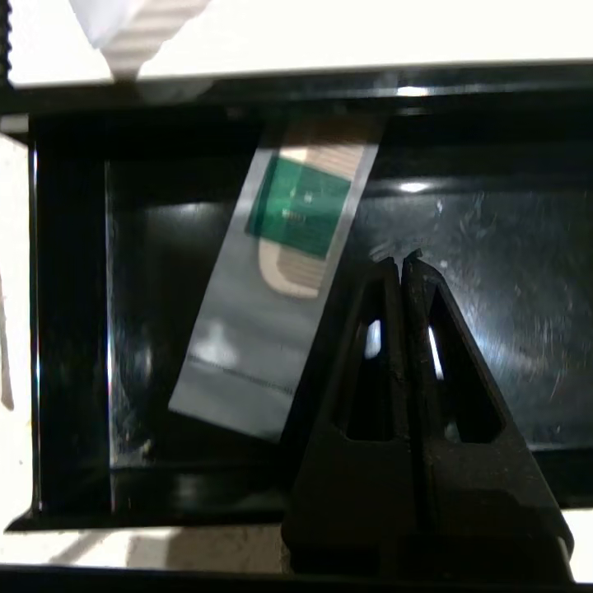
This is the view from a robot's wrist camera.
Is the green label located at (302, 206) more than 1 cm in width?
Yes.
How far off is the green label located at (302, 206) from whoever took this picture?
18.0 cm.
